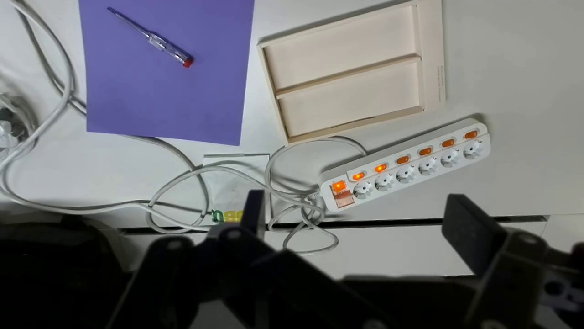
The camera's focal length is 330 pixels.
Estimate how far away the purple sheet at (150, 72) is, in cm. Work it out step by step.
True span ~ 25.9 cm
Opposite edges: (86, 72), (246, 72)
Span in pixels = 246 - 86 = 160 px
Depth = focal length * true span / span in pixels = 330 * 25.9 / 160 = 53.4 cm
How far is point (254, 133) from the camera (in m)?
0.614
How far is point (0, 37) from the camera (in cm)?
51.5
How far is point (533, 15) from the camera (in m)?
0.539
